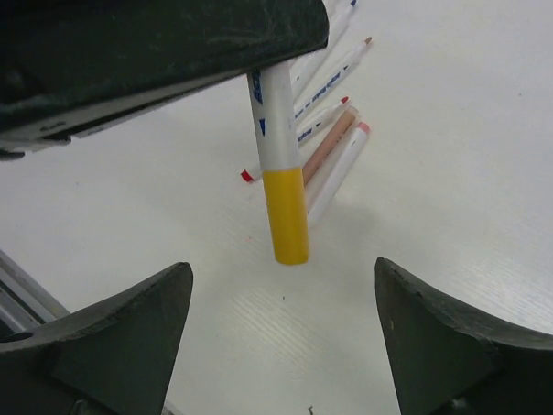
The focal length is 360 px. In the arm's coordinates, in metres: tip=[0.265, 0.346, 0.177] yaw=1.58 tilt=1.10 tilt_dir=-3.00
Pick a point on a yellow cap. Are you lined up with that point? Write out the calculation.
Yellow cap: at (286, 215)
Going straight down, the gripper lands at: (334, 283)
Error right in the picture ≈ 0.013 m (as if seen from straight overhead; perspective puts the point's pixel left of the landing spot)
Error up in the picture ≈ 0.013 m
Picture right, in the arm's axes = (cos(yaw), sin(yaw)) = (cos(1.58), sin(1.58)) = (-0.009, 1.000)
Picture up, in the arm's axes = (-sin(yaw), cos(yaw)) = (-1.000, -0.009)
Move = error right × picture right + error up × picture up = 0.013 × (-0.009, 1.000) + 0.013 × (-1.000, -0.009) = (-0.013, 0.013) m
Target = tip + move = (0.265, 0.346) + (-0.013, 0.013) = (0.252, 0.359) m
Distance to move = √((-0.013)² + 0.013²) = 0.018 m
Lined up (within 0.02 m)? 0.018 < 0.02, so yes
